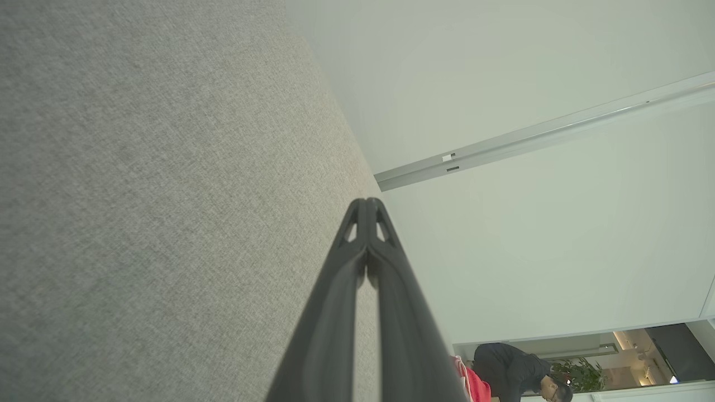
Operator: What's the depth to the spot at pixel (157, 15) in centimeters? Just the number.
Robot: 17
Operator: Quick one: depth of the spot at pixel (212, 70) in centimeters? Just the number.
Robot: 20
Operator: In this photo, does the spot at pixel (242, 290) lie less than 31cm from the point the shot was taken from? (Y/N)
Robot: Y
Operator: The spot at pixel (232, 196) — depth in centimeters? Just the number.
Robot: 18
Operator: I need to know: is the spot at pixel (232, 156) nearer the camera than the spot at pixel (446, 30) is? (Y/N)
Robot: Y
Operator: Give the depth of the spot at pixel (518, 70) relative to the camera. In centimeters, please. Just the number.
Robot: 64
Operator: Estimate the real-world distance between the spot at pixel (212, 70) and the spot at pixel (518, 70). In centimeters, please. Just the number.
Robot: 68
